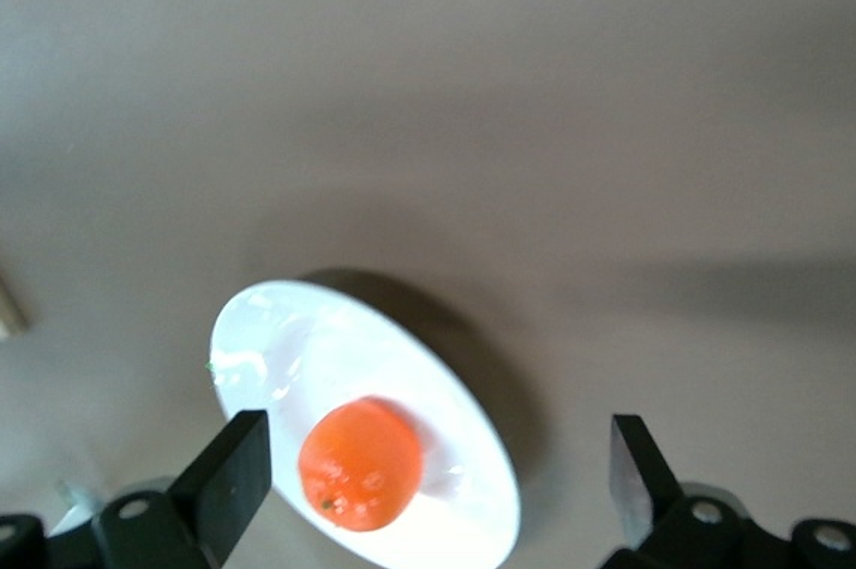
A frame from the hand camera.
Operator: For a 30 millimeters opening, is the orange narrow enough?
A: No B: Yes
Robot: A
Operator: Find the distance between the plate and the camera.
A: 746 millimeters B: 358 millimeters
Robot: B
